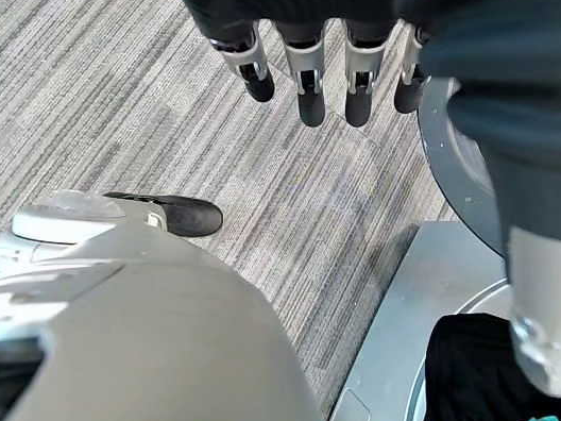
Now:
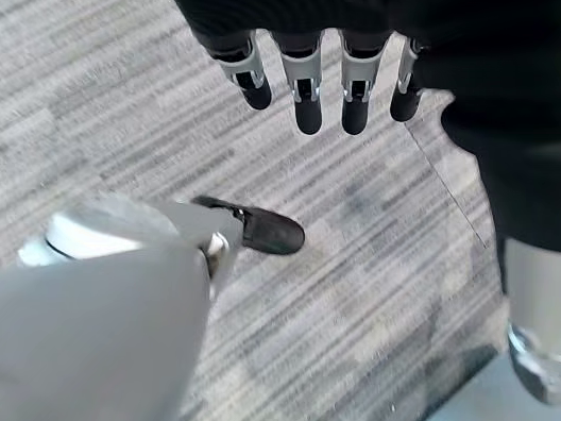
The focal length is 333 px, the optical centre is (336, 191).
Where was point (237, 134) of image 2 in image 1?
[113, 127]
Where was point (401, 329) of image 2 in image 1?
[338, 240]
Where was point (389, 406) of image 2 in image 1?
[351, 303]
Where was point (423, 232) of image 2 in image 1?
[326, 155]
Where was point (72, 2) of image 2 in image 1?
out of view
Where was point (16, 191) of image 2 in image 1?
out of view
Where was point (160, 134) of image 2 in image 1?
[34, 153]
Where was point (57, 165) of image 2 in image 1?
out of view
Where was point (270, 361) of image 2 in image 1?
hidden
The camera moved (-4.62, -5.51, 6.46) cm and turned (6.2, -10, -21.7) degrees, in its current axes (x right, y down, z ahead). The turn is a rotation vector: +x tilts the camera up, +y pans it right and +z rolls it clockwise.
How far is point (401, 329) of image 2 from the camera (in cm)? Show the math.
In image 1: (338, 240)
Lens distortion: small
Corrected for the turn = (338, 240) rotated by (-6.2, 10, 21.7) degrees = (370, 286)
Disparity in y = 286 − 329 = -43 px
Pixels from centre = 286 − 191 = 95 px
Depth = (focal length × move down − pixels from centre × move ahead) / disparity = (333 × (-5.51) − 95 × 6.46) / (-43) = (-1834.83 − 613.7) / (-43) = -2448.53 / (-43) = 56.9 cm
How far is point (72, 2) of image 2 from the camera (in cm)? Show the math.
In image 1: out of view, so can't triangulate
Estimated depth ≈ 46.6 cm
